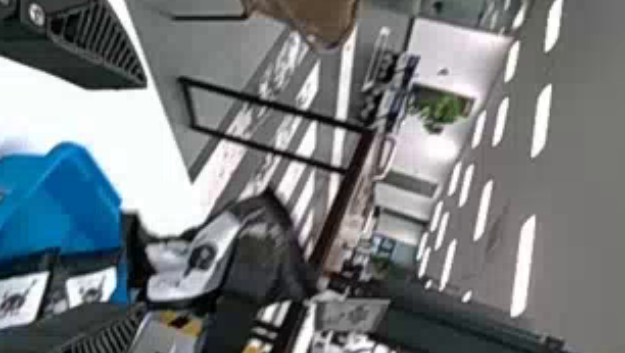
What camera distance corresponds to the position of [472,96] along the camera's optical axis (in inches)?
350.72

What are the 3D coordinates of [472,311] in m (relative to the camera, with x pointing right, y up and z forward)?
(0.668, -0.564, 1.836)

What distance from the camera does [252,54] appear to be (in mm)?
2817

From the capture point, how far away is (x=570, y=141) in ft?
15.858

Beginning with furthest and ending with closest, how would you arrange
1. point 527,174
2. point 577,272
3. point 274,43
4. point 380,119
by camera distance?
point 380,119
point 527,174
point 577,272
point 274,43

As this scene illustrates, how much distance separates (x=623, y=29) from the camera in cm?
440.8

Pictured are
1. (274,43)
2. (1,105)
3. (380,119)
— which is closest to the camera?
(1,105)

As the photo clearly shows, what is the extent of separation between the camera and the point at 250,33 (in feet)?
8.838

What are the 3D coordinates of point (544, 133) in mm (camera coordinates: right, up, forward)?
(2981, 548, 5789)

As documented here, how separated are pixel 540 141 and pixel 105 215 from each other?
20.487ft

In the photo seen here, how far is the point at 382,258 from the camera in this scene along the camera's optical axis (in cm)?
942.3

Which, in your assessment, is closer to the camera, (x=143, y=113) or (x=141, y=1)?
(x=143, y=113)

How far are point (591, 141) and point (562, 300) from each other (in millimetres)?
1576

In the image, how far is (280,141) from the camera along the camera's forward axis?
3894 millimetres

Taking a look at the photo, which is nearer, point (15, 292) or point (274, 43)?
point (15, 292)

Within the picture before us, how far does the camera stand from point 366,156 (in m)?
1.772

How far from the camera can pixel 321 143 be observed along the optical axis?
5.508m

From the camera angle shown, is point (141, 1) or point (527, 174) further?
point (527, 174)

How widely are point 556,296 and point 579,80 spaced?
266.2cm

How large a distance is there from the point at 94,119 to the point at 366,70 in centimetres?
749.8

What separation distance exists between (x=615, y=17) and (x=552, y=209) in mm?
2104

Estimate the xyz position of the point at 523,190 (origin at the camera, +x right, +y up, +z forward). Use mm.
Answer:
(2744, -191, 5809)

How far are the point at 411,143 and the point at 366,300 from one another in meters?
8.034
